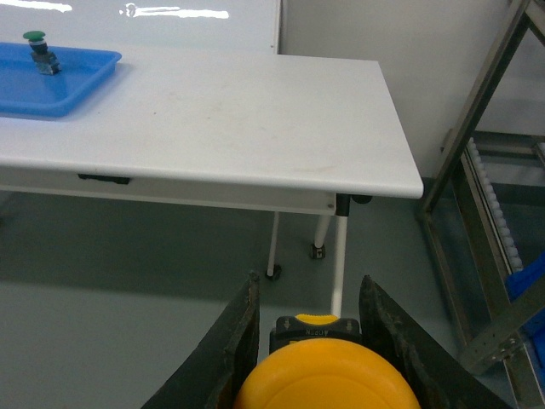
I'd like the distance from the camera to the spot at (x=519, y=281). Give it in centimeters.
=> 92.3
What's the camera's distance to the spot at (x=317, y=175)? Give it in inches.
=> 20.9
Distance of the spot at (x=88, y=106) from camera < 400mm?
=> no
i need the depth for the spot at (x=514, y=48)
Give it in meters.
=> 0.983
